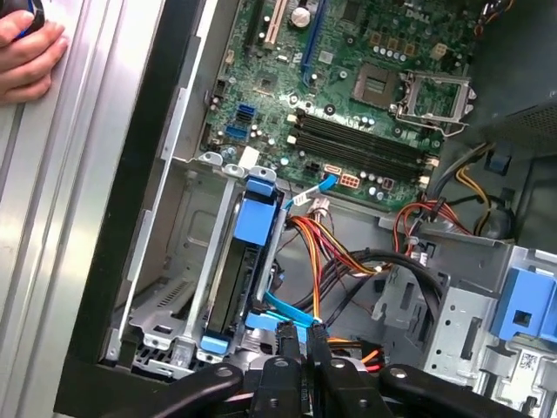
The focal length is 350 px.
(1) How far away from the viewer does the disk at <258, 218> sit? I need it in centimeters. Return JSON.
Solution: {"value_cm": 22.3}
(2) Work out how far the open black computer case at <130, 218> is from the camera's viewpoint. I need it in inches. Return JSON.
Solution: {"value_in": 8.0}
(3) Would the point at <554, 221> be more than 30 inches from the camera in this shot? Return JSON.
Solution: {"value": false}
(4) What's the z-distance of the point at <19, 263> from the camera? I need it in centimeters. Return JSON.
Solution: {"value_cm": 37.5}
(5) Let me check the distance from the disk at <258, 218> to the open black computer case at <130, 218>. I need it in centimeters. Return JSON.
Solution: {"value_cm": 7.7}
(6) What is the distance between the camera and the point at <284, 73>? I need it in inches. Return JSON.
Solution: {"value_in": 14.3}
